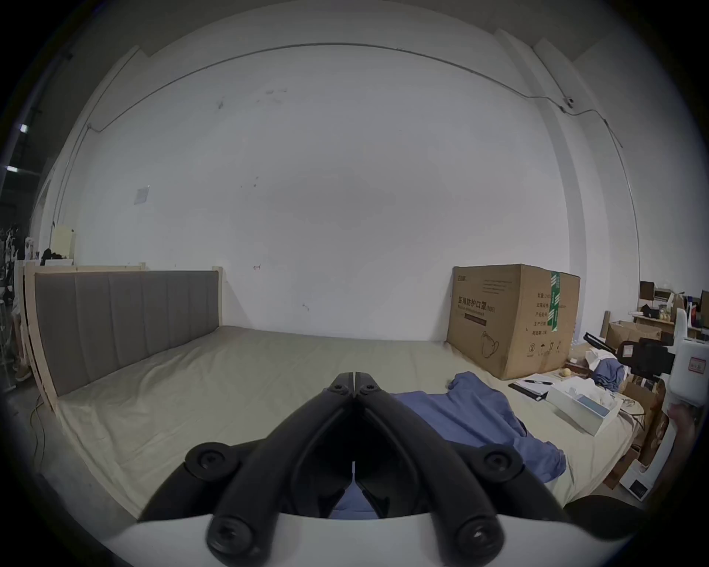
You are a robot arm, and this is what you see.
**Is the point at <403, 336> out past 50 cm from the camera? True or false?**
true

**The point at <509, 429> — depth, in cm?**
36.9 cm

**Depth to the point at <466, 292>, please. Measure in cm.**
110.6 cm

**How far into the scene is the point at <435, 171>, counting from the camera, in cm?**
124.9 cm

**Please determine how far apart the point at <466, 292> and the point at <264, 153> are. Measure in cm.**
160.3 cm

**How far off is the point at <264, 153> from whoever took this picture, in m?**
1.194 m

